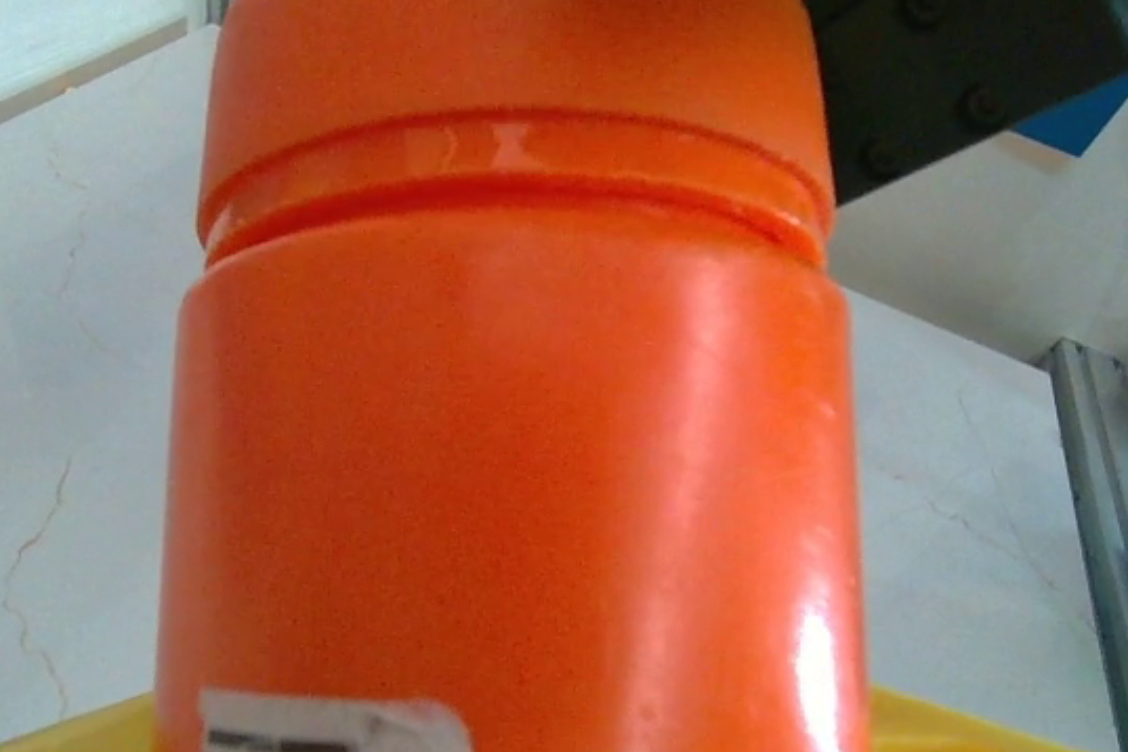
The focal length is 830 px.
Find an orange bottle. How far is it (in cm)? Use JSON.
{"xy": [509, 585], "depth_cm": 5.2}
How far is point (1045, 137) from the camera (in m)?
0.56
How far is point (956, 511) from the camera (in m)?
0.47
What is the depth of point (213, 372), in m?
0.06
